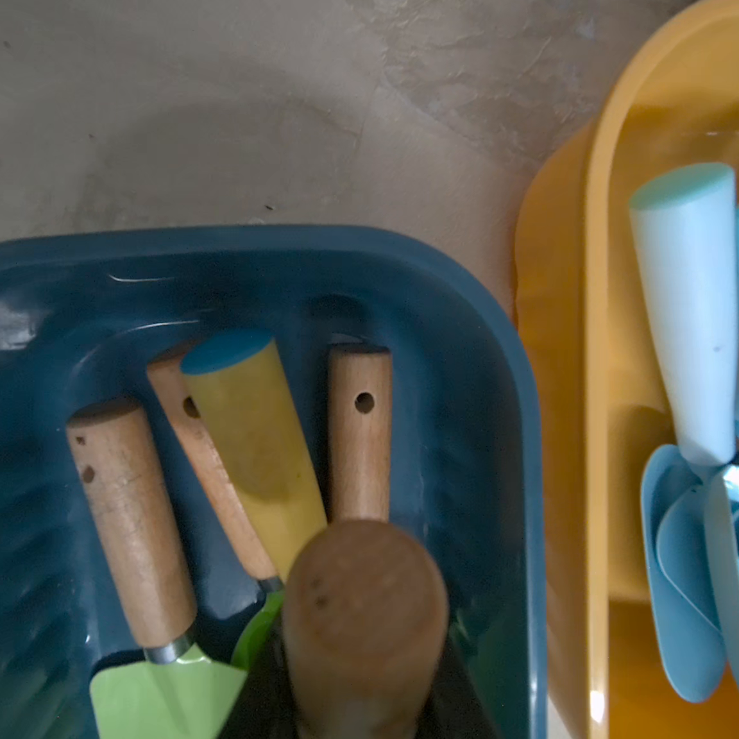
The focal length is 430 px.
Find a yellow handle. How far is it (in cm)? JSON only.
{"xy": [231, 370], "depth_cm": 10.5}
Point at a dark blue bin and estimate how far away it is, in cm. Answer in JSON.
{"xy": [30, 330], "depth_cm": 12.4}
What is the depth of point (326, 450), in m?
0.16
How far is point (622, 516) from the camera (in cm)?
18.3
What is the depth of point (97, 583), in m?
0.16
